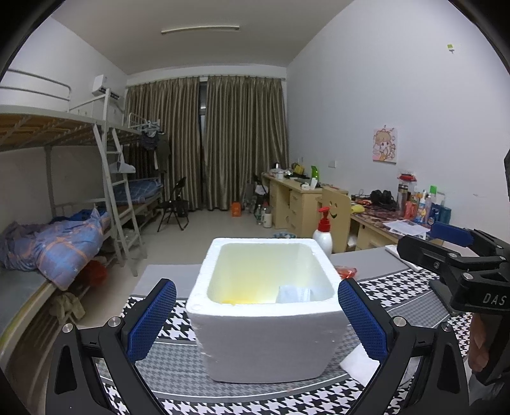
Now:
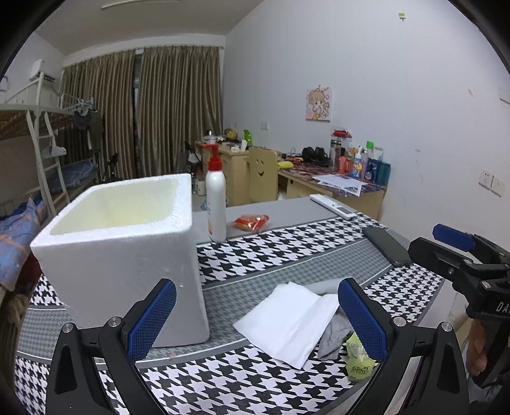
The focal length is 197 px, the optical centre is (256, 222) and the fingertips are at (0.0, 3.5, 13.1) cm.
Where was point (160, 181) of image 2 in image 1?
[291, 245]
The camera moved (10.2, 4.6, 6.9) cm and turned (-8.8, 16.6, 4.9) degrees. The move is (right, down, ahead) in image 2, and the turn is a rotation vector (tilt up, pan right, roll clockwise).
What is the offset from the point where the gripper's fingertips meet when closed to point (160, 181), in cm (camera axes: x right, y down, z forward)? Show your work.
Match in image 1: (291, 245)
Lens distortion: too large to triangulate
Estimated depth: about 25.7 cm
Right of the camera: about -14.0 cm
Down from the camera: about -5.9 cm
Offset = (right, down, depth) - fingertips = (-14.0, -5.9, 25.7) - (0.0, 3.5, 13.1) = (-14.0, -9.4, 12.6) cm
Would the fingertips close on that exact spot? no
